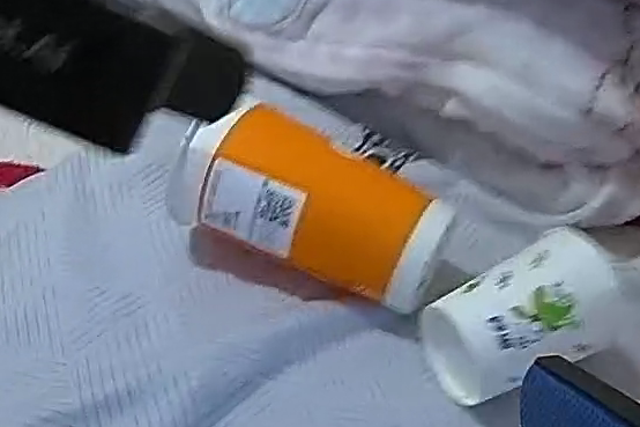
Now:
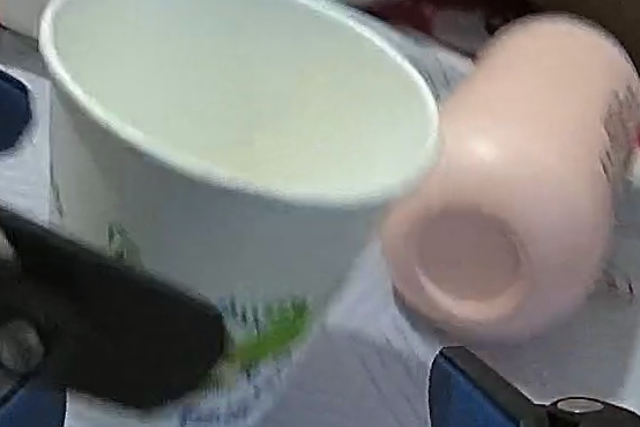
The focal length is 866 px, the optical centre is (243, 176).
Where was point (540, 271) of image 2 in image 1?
out of view
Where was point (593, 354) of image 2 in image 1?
out of view
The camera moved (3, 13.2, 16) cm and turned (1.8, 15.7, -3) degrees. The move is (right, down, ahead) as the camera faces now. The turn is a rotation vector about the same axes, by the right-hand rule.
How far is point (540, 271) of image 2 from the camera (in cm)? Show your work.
In image 1: out of view, so can't triangulate
Depth ≈ 19.8 cm
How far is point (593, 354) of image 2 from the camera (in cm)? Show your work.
In image 1: out of view, so can't triangulate
Depth ≈ 23.1 cm
